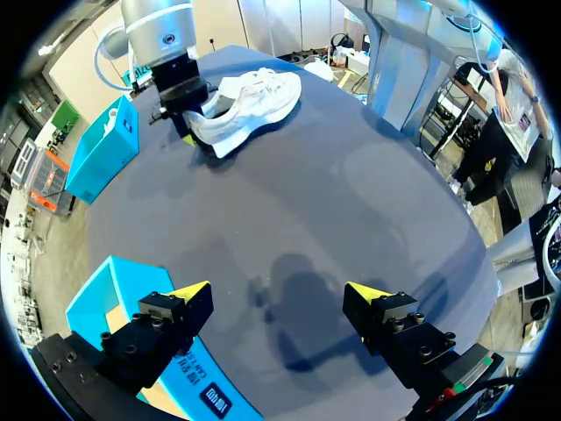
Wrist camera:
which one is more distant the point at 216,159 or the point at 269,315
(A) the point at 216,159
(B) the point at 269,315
A

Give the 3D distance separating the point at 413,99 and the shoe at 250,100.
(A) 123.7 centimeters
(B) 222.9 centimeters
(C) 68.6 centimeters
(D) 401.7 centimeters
C

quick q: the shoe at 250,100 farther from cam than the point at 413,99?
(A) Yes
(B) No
B

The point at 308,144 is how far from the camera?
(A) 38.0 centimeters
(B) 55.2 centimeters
A

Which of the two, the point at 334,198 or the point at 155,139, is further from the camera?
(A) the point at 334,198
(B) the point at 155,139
B

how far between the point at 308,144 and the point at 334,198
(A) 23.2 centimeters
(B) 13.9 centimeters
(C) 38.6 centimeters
B

